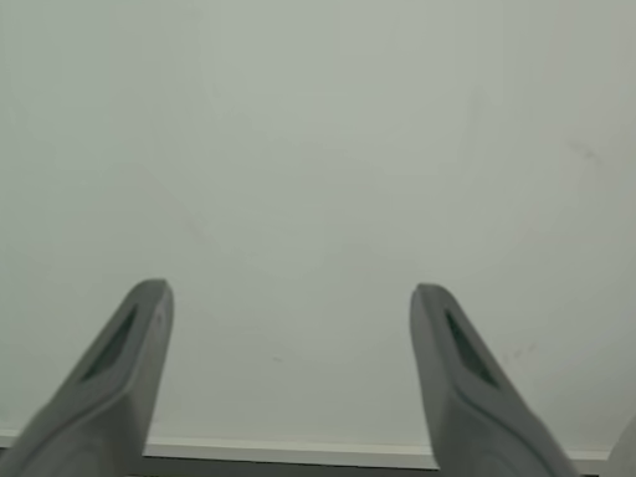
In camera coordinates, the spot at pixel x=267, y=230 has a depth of 69 cm.
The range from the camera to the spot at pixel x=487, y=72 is 59 cm.
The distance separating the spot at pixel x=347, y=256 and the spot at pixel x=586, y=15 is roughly 33 cm.
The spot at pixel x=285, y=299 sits 72 cm from the camera.
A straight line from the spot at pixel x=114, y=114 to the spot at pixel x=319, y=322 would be 33 cm long.
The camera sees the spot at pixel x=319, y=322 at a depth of 72 cm.
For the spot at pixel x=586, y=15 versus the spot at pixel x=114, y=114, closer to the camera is the spot at pixel x=586, y=15.
